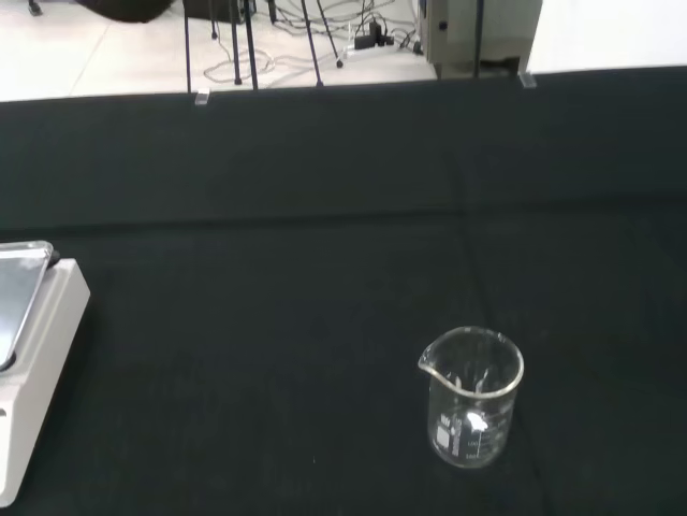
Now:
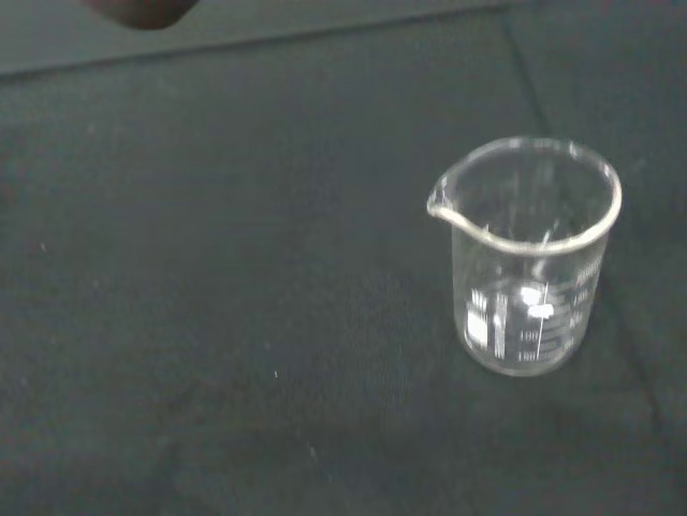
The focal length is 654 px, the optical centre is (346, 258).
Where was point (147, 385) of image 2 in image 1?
[228, 463]
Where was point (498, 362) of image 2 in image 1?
[454, 459]
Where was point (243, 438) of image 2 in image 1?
[294, 500]
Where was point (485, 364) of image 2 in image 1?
[446, 460]
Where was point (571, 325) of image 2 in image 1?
[497, 438]
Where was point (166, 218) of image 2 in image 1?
[233, 348]
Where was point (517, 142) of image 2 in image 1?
[469, 328]
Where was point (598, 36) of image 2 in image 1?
[523, 240]
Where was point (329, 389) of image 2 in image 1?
[347, 471]
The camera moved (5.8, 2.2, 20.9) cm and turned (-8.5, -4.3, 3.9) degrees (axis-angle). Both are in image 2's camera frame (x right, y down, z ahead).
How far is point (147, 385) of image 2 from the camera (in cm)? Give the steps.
Match in image 1: (228, 463)
Lens distortion: small
Corrected for the turn = (228, 463) rotated by (8.5, 4.3, -3.9) degrees = (292, 365)
Shift in x = 292 - 147 = 145 px
Pixels from centre = 292 - 346 = -54 px
Depth = (focal length * move right - pixels from centre * move ahead) / shift = (654 * 5.8 - (-54) * 20.9) / 145 = (3793.2 - (-1128.6)) / 145 = 4921.8 / 145 = 33.9 cm
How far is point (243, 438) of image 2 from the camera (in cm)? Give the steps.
Match in image 1: (294, 500)
Lens distortion: small
Corrected for the turn = (294, 500) rotated by (8.5, 4.3, -3.9) degrees = (357, 395)
Shift in x = 357 - 243 = 114 px
Pixels from centre = 357 - 346 = 11 px
Depth = (focal length * move right - pixels from centre * move ahead) / shift = (654 * 5.8 - 11 * 20.9) / 114 = (3793.2 - 229.9) / 114 = 3563.3 / 114 = 31.3 cm
